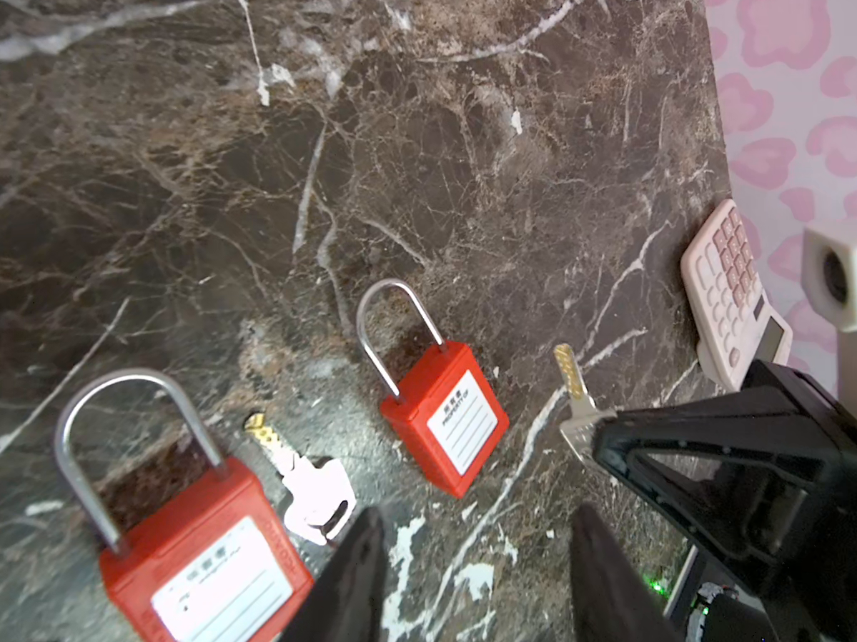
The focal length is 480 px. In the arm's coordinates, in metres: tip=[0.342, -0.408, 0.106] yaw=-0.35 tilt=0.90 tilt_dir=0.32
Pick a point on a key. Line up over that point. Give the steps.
Key: pixel (319, 510)
Where the gripper would land: (272, 433)
Offset right in the image ≈ 0.017 m
Offset up in the image ≈ -0.029 m
Image right, in the arm's axes = (cos(yaw), sin(yaw)) = (cos(-0.35), sin(-0.35)) = (0.939, -0.343)
Image up, in the arm's axes = (-sin(yaw), cos(yaw)) = (0.343, 0.939)
Move = offset right × image right + offset up × image up = 0.017 × (0.939, -0.343) + (-0.029) × (0.343, 0.939) = (0.006, -0.033) m
Target = tip + move = (0.342, -0.408) + (0.006, -0.033) = (0.348, -0.441) m
Distance to move = √(0.006² + (-0.033)²) = 0.034 m
Lined up before the move (within 0.02 m)? 0.034 ≥ 0.02, so no
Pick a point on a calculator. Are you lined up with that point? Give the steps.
Calculator: pixel (743, 332)
Where the gripper would land: (272, 433)
Offset right in the image ≈ 0.397 m
Offset up in the image ≈ 0.004 m
Image right, in the arm's axes = (cos(yaw), sin(yaw)) = (cos(-0.35), sin(-0.35)) = (0.939, -0.343)
Image up, in the arm's axes = (-sin(yaw), cos(yaw)) = (0.343, 0.939)
Move = offset right × image right + offset up × image up = 0.397 × (0.939, -0.343) + 0.004 × (0.343, 0.939) = (0.374, -0.132) m
Target = tip + move = (0.342, -0.408) + (0.374, -0.132) = (0.716, -0.540) m
Distance to move = √(0.374² + (-0.132)²) = 0.397 m
Lined up (within 0.02 m)? 0.397 ≥ 0.02, so no
